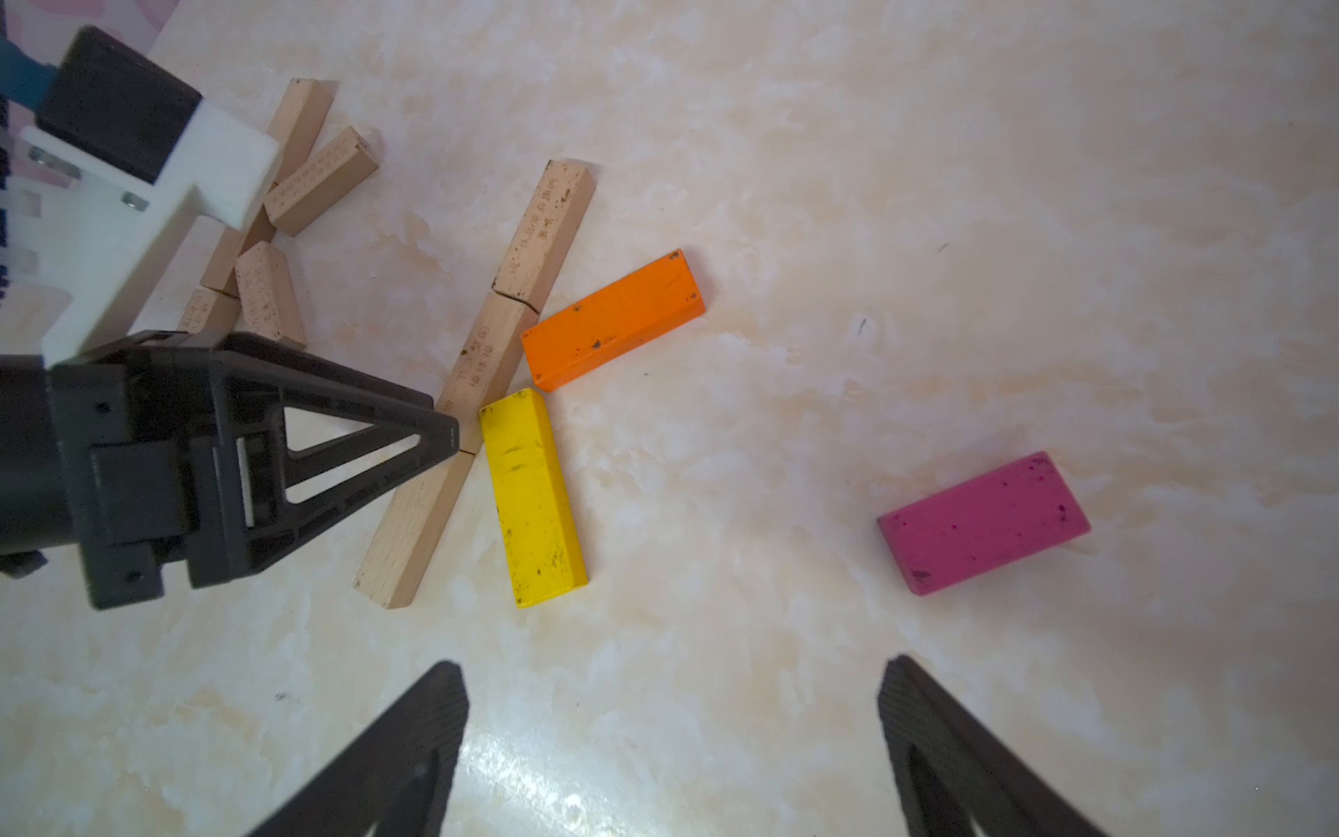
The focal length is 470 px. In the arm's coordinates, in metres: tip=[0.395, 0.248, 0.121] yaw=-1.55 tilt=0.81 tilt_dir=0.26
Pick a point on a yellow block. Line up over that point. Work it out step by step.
Yellow block: pixel (541, 545)
Going straight down, the gripper lands at: (727, 635)
Error right in the image ≈ -0.079 m
Error up in the image ≈ 0.034 m
Image right, in the arm's axes = (cos(yaw), sin(yaw)) = (cos(-1.55), sin(-1.55)) = (0.021, -1.000)
Image up, in the arm's axes = (-sin(yaw), cos(yaw)) = (1.000, 0.021)
Move = error right * image right + error up * image up = -0.079 * (0.021, -1.000) + 0.034 * (1.000, 0.021) = (0.032, 0.080) m
Target = tip + move = (0.395, 0.248) + (0.032, 0.080) = (0.427, 0.328) m
Length of the move = sqrt(0.032^2 + 0.080^2) = 0.086 m
Lined up before moving (within 0.02 m)? 0.086 >= 0.02, so no
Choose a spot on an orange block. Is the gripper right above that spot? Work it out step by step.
Orange block: pixel (648, 303)
Going straight down, the gripper lands at: (727, 635)
Error right in the image ≈ -0.029 m
Error up in the image ≈ 0.137 m
Image right, in the arm's axes = (cos(yaw), sin(yaw)) = (cos(-1.55), sin(-1.55)) = (0.021, -1.000)
Image up, in the arm's axes = (-sin(yaw), cos(yaw)) = (1.000, 0.021)
Move = error right * image right + error up * image up = -0.029 * (0.021, -1.000) + 0.137 * (1.000, 0.021) = (0.136, 0.032) m
Target = tip + move = (0.395, 0.248) + (0.136, 0.032) = (0.531, 0.280) m
Length of the move = sqrt(0.136^2 + 0.032^2) = 0.140 m
Lined up (within 0.02 m)? 0.140 >= 0.02, so no
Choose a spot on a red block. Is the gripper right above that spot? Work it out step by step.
Red block: pixel (1006, 515)
Going straight down, the gripper lands at: (727, 635)
Error right in the image ≈ 0.102 m
Error up in the image ≈ 0.041 m
Image right, in the arm's axes = (cos(yaw), sin(yaw)) = (cos(-1.55), sin(-1.55)) = (0.021, -1.000)
Image up, in the arm's axes = (-sin(yaw), cos(yaw)) = (1.000, 0.021)
Move = error right * image right + error up * image up = 0.102 * (0.021, -1.000) + 0.041 * (1.000, 0.021) = (0.043, -0.101) m
Target = tip + move = (0.395, 0.248) + (0.043, -0.101) = (0.438, 0.147) m
Length of the move = sqrt(0.043^2 + (-0.101)^2) = 0.110 m
Lined up (within 0.02 m)? 0.110 >= 0.02, so no
